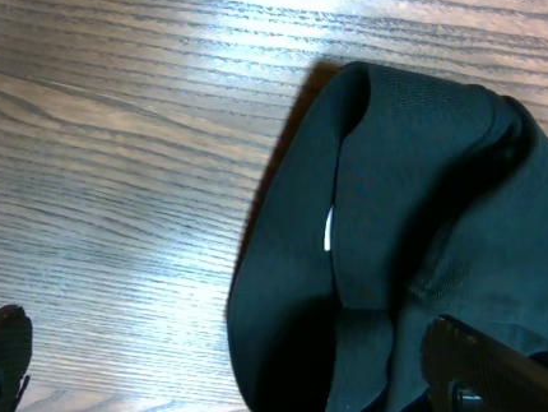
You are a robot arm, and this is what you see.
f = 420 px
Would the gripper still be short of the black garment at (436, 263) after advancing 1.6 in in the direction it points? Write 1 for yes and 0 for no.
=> 1
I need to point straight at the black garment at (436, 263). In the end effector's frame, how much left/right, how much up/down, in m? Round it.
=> Right: 0.10 m and down: 0.05 m
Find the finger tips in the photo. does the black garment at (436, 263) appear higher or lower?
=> Higher
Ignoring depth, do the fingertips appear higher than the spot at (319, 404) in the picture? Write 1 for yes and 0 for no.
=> 1
